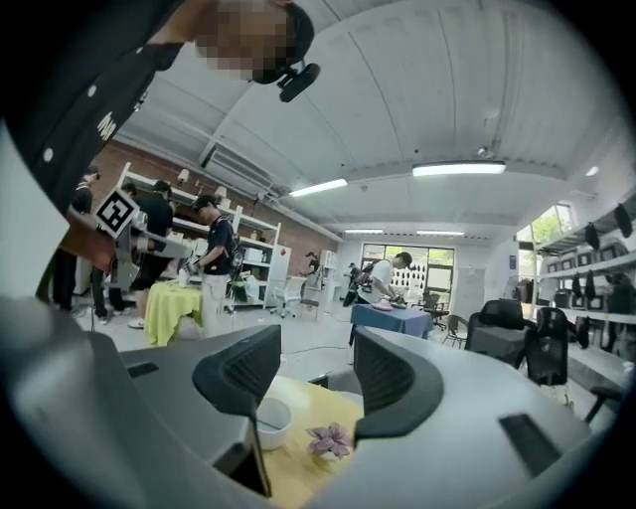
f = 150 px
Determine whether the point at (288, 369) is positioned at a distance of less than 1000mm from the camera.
No
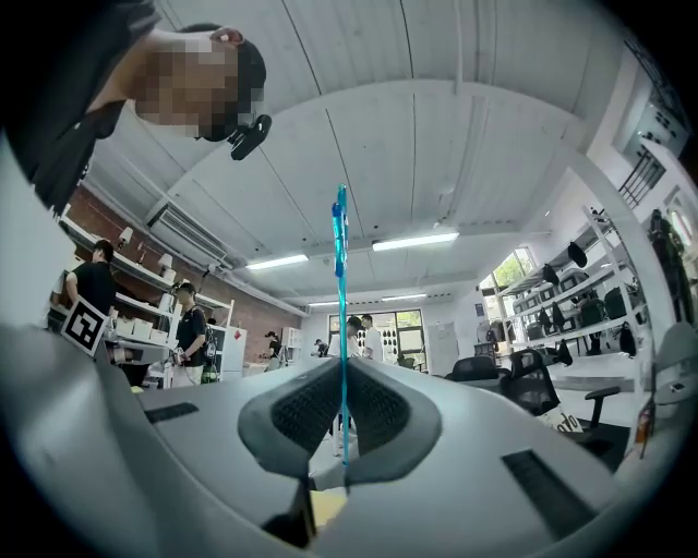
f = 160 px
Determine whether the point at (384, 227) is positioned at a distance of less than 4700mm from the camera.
Yes
